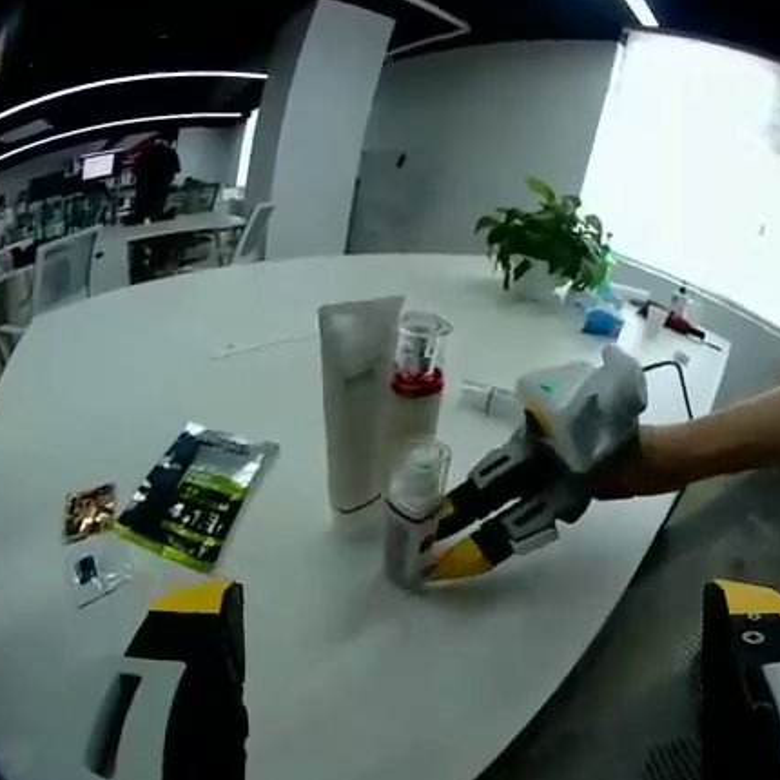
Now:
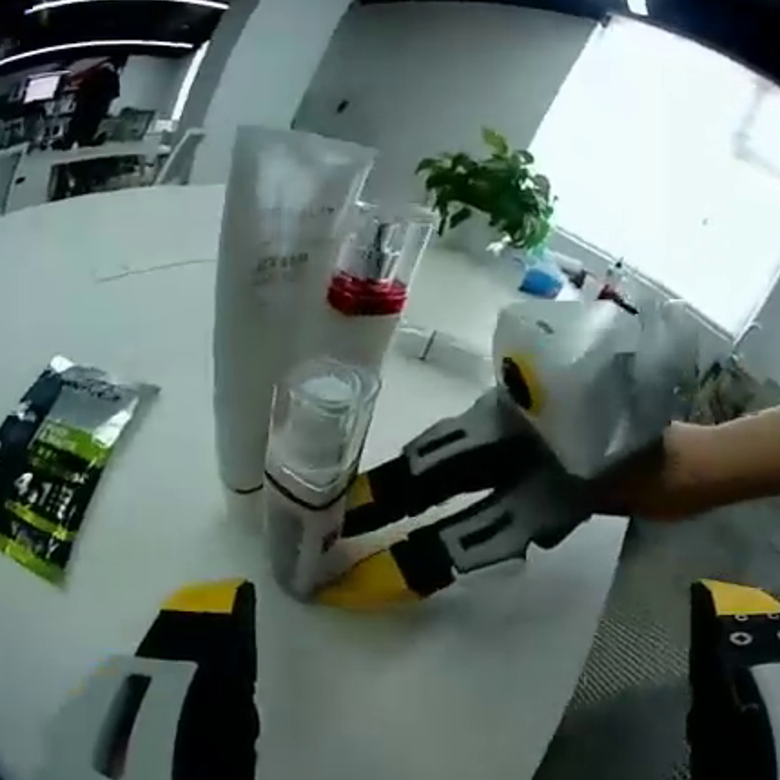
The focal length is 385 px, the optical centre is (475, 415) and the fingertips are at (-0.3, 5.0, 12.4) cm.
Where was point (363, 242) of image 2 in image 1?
[410, 352]
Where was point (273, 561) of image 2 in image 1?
[388, 559]
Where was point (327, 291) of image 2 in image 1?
[391, 386]
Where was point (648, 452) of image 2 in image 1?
[622, 452]
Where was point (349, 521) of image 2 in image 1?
[440, 527]
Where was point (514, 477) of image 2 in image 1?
[544, 481]
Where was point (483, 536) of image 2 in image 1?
[528, 517]
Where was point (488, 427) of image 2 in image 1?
[523, 451]
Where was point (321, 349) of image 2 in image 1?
[395, 423]
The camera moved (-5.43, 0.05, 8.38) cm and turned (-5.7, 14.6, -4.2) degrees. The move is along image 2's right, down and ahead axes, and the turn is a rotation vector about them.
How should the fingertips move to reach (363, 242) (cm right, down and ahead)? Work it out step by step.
In image 1: (410, 352)
Lens distortion: too large to triangulate
Depth by eye ≈ 14.3 cm
Right of the camera ≈ -4.6 cm
Down from the camera ≈ -7.2 cm
Offset = (right, down, depth) − fingertips = (-4.6, -7.2, 14.3) − (-0.3, 5.0, 12.4) = (-4.3, -12.2, 1.9) cm
Would closing now pinch that exact spot? no
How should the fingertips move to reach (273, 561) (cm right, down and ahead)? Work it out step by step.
In image 1: (388, 559)
Lens distortion: too large to triangulate
Depth by eye ≈ 14.8 cm
Right of the camera ≈ -9.2 cm
Down from the camera ≈ 6.6 cm
Offset = (right, down, depth) − fingertips = (-9.2, 6.6, 14.8) − (-0.3, 5.0, 12.4) = (-8.9, 1.6, 2.4) cm
Would closing now pinch that exact spot? no
